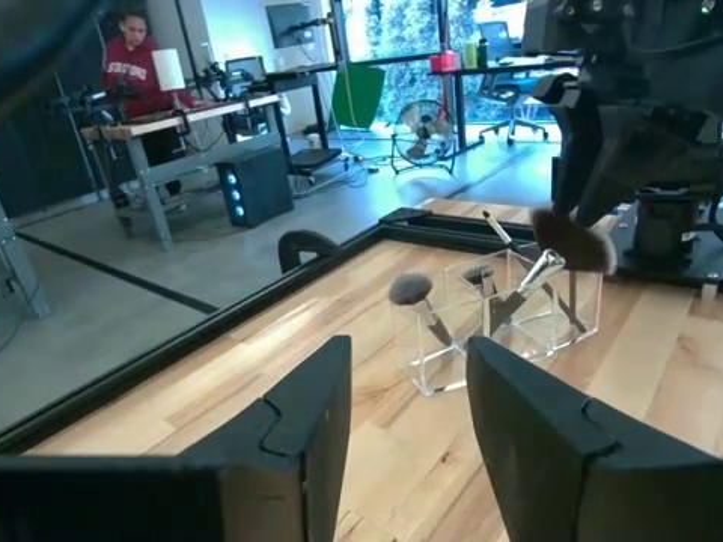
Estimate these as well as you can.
Prompt: Find the distance between the spot at (665, 511) and the camera. Answer in cm. Return JSON.
Response: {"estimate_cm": 4.6}

Prompt: Where along the depth axis is the spot at (529, 395), counting from the camera in cm? Return JSON.
Response: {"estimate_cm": 7.6}

Prompt: Tell me how far into the scene the spot at (716, 276) sits, measured from the camera. Answer in cm. Return JSON.
Response: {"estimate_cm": 47.9}

Prompt: which one is more distant the spot at (518, 440) or the spot at (335, 152)
Return JSON.
Response: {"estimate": "spot at (335, 152)"}

Prompt: How far off is the spot at (591, 140) from whoever took this picture in cm? Return JSON.
Response: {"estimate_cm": 31.5}

Prompt: the depth at the spot at (413, 357) in cm? Return JSON.
Response: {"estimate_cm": 47.0}

Prompt: Could you work out the distance between the spot at (716, 276) and the spot at (518, 440) in cm? Return JSON.
Response: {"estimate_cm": 51.9}

Prompt: Work out how far the spot at (529, 395) is from the spot at (413, 357). Answer in cm. Return JSON.
Response: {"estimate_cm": 40.0}

